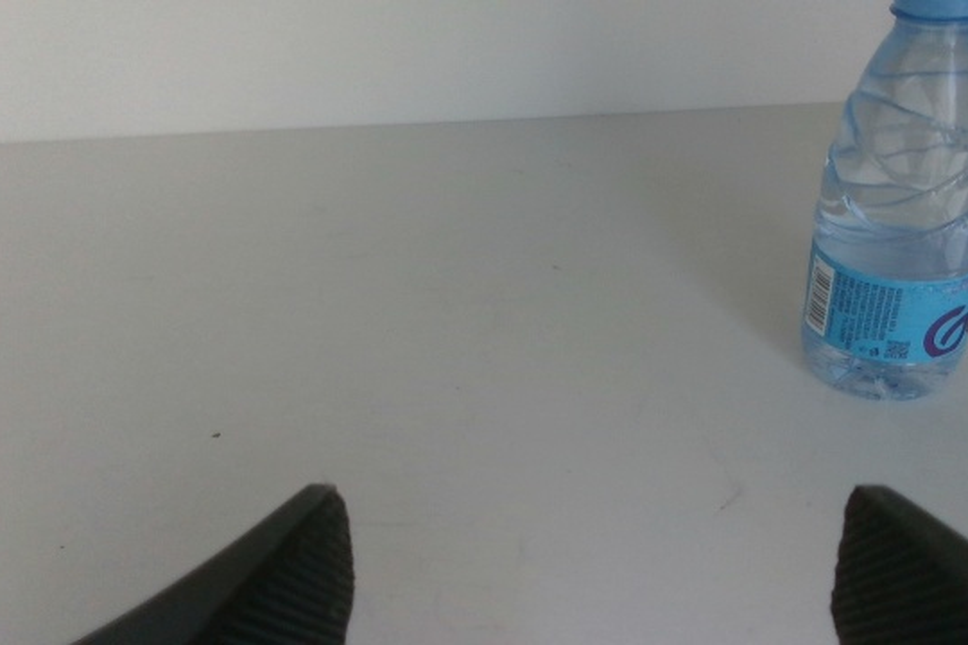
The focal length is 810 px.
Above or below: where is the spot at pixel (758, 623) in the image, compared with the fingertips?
below
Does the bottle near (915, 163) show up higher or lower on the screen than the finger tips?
higher
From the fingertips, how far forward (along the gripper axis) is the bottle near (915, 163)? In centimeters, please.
18 cm
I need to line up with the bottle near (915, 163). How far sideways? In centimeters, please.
12 cm to the right
